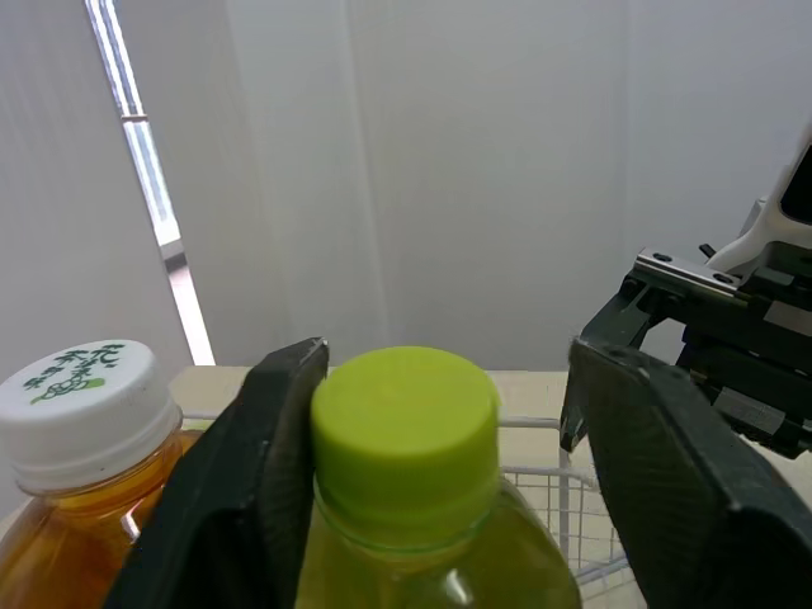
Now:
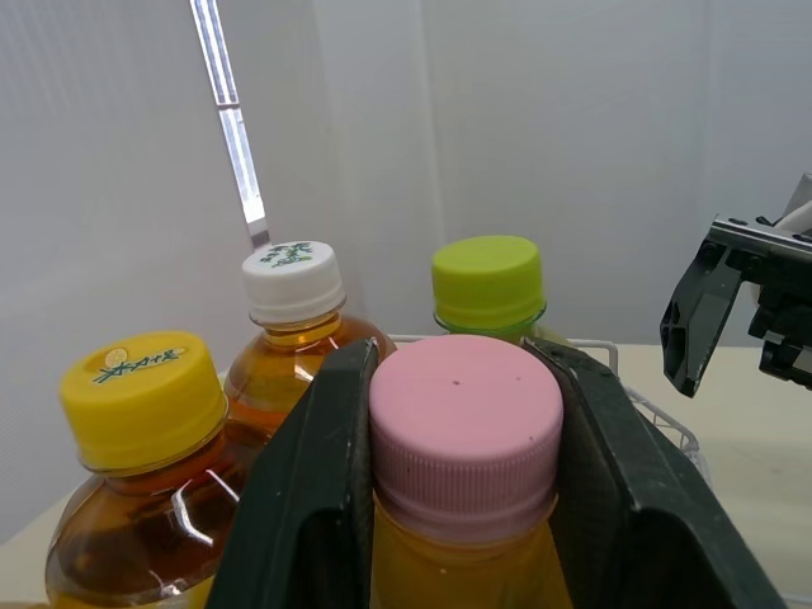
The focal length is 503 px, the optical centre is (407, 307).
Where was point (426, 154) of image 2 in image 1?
[356, 170]
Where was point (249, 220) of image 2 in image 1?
[161, 242]
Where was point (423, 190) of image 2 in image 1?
[353, 208]
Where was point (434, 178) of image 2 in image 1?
[364, 195]
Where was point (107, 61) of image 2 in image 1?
out of view
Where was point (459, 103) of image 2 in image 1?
[388, 117]
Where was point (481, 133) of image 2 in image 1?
[412, 149]
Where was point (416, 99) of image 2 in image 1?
[343, 113]
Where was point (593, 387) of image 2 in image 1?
on the gripper
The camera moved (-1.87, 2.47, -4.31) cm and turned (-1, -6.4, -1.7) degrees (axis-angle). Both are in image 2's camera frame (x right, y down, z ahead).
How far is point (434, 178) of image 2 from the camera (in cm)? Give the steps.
In image 1: (364, 195)
Lens distortion: small
Without the rotation = (364, 195) rotated by (1, 6.4, 1.7) degrees = (424, 186)
Disparity in x = 424 − 434 = -10 px
Pixels from centre = 424 − 407 = 17 px
Depth = (focal length × move right − pixels from centre × move ahead) / disparity = (503 × (-1.87) − 17 × (-4.31)) / (-10) = (-940.61 − (-73.27)) / (-10) = -867.34 / (-10) = 86.7 cm
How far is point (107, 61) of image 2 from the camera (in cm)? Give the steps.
In image 1: out of view, so can't triangulate
Depth by eye ≈ 61.3 cm
